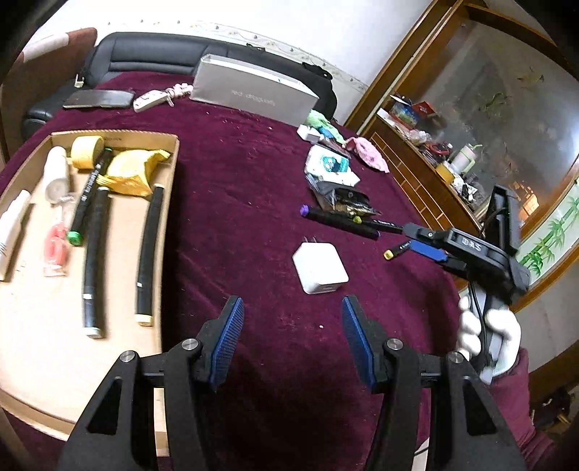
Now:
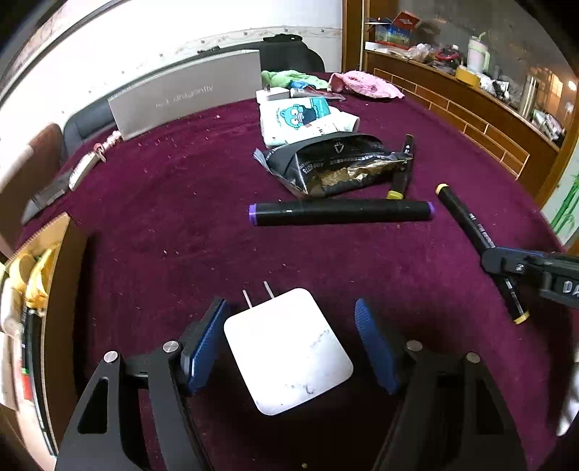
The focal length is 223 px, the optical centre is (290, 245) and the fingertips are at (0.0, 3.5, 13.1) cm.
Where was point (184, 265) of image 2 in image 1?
[263, 215]
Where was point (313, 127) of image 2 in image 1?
[339, 176]
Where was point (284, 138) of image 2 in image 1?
[320, 174]
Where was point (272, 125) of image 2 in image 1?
[315, 162]
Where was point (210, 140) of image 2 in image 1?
[268, 146]
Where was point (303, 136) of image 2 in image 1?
[332, 179]
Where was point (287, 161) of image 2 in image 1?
[328, 190]
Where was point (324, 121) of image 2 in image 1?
[344, 175]
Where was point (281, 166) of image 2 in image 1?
[323, 191]
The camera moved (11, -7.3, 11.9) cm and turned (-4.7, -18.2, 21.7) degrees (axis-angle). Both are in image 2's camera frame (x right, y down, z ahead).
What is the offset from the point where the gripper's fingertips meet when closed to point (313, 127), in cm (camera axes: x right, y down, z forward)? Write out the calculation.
In image 1: (339, 176)
Lens distortion: significant, but it mostly cancels in the depth
With the camera's turn undone = (339, 176) rotated by (4.7, 18.2, -21.7) degrees = (384, 117)
Parallax in x = 384 - 313 = 71 px
Pixels from centre = 384 - 290 = 94 px
Depth = (focal length * move right - pixels from centre * move ahead) / parallax = (223 * 11 - 94 * 11.9) / 71 = (2453 - 1118.6) / 71 = 1334.4 / 71 = 18.8 cm
Right of the camera ≈ 2.2 cm
Down from the camera ≈ -11.1 cm
From the fingertips = (right, down, depth) - fingertips = (2.2, -11.1, 18.8) - (0.0, 3.5, 13.1) = (2.2, -14.6, 5.7) cm
Is that point where the fingertips would close? no
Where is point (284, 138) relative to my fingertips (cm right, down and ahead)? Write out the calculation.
In image 1: (320, 174)
Lens distortion: small
With the camera's turn undone = (320, 174) rotated by (4.7, 18.2, -21.7) degrees = (362, 126)
Parallax in x = 362 - 284 = 78 px
Pixels from centre = 362 - 290 = 72 px
Depth = (focal length * move right - pixels from centre * move ahead) / parallax = (223 * 11 - 72 * 11.9) / 78 = (2453 - 856.8) / 78 = 1596.2 / 78 = 20.5 cm
Right of the camera ≈ -0.6 cm
Down from the camera ≈ -10.7 cm
From the fingertips = (right, down, depth) - fingertips = (-0.6, -10.7, 20.5) - (0.0, 3.5, 13.1) = (-0.6, -14.2, 7.4) cm
Is that point where the fingertips would close? no
